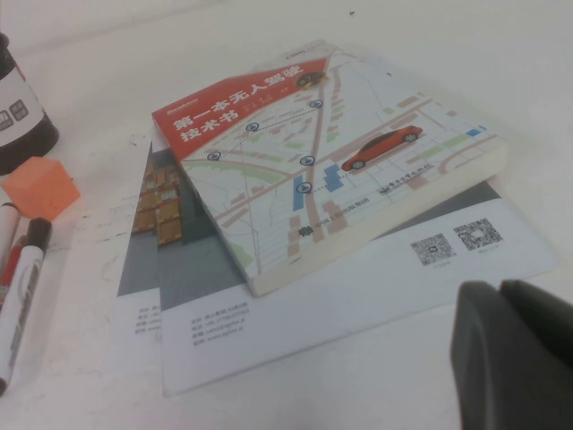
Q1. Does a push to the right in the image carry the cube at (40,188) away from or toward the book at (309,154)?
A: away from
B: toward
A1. B

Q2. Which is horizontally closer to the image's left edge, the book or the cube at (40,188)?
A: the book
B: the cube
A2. B

